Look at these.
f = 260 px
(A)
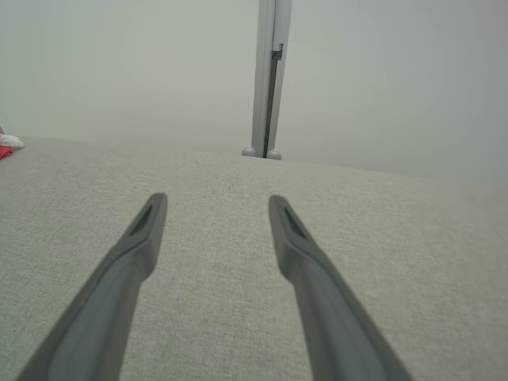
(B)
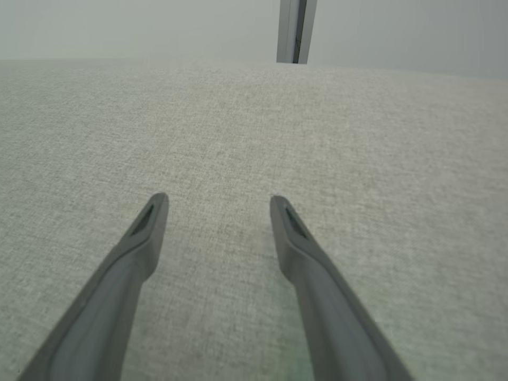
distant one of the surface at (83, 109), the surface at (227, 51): the surface at (227, 51)
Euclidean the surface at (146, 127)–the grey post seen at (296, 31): 45 centimetres
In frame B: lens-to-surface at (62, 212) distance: 12 centimetres
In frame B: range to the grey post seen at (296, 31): 50 centimetres
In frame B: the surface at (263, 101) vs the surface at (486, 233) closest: the surface at (486, 233)
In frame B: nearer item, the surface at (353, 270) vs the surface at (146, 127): the surface at (353, 270)
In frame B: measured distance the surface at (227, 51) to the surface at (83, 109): 42 centimetres
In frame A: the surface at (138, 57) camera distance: 61 centimetres
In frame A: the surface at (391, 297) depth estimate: 22 centimetres
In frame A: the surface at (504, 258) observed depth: 26 centimetres
